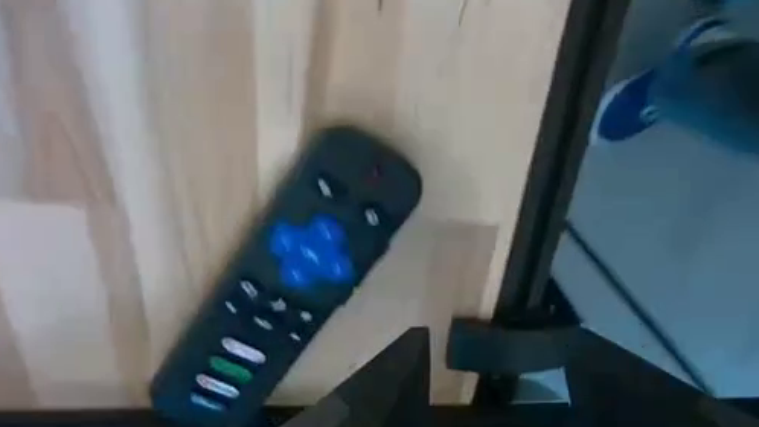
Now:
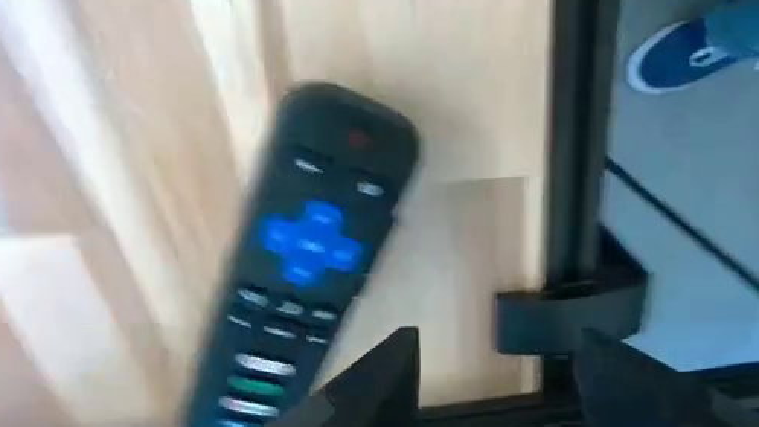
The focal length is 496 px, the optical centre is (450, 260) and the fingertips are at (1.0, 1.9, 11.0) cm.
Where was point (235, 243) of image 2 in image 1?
[242, 241]
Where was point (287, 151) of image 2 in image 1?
[309, 173]
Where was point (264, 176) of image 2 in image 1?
[283, 189]
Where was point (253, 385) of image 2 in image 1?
[227, 366]
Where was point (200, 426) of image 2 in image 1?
[168, 399]
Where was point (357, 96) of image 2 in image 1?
[375, 141]
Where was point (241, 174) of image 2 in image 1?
[261, 184]
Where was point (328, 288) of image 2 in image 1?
[315, 294]
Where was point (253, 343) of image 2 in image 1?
[241, 330]
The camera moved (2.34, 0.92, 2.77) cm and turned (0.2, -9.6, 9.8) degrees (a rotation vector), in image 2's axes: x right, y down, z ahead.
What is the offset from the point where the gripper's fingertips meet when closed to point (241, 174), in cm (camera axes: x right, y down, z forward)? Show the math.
Match in image 1: (261, 184)
Lens distortion: small
Corrected for the turn = (261, 184) rotated by (-0.2, 9.6, -9.8) degrees = (342, 214)
Parallax in x = 342 - 241 = 101 px
Pixels from centre = 342 - 450 = -108 px
Depth = (focal length * move right - pixels from centre * move ahead) / parallax = (496 * 2.34 - (-108) * 2.77) / 101 = (1160.64 - (-299.16)) / 101 = 1459.8 / 101 = 14.5 cm
Right of the camera = (x - centre x) * depth / focal length = (241 - 450) * 14.5 / 496 = -6.1 cm
Down from the camera = (y - centre y) * depth / focal length = (174 - 260) * 14.5 / 496 = -2.5 cm
From the fingertips = (right, down, depth) - fingertips = (-6.1, -2.5, 14.5) - (1.0, 1.9, 11.0) = (-7.1, -4.4, 3.5) cm
Would the fingertips close on that exact spot? no
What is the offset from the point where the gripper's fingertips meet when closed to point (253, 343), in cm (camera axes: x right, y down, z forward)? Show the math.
Match in image 1: (241, 330)
Lens distortion: small
Corrected for the turn = (241, 330) rotated by (-0.2, 9.6, -9.8) degrees = (347, 354)
Parallax in x = 347 - 253 = 94 px
Pixels from centre = 347 - 450 = -103 px
Depth = (focal length * move right - pixels from centre * move ahead) / parallax = (496 * 2.34 - (-103) * 2.77) / 94 = (1160.64 - (-285.31)) / 94 = 1445.95 / 94 = 15.4 cm
Right of the camera = (x - centre x) * depth / focal length = (253 - 450) * 15.4 / 496 = -6.1 cm
Down from the camera = (y - centre y) * depth / focal length = (343 - 260) * 15.4 / 496 = 2.6 cm
From the fingertips = (right, down, depth) - fingertips = (-6.1, 2.6, 15.4) - (1.0, 1.9, 11.0) = (-7.1, 0.7, 4.4) cm
Would the fingertips close on that exact spot? no
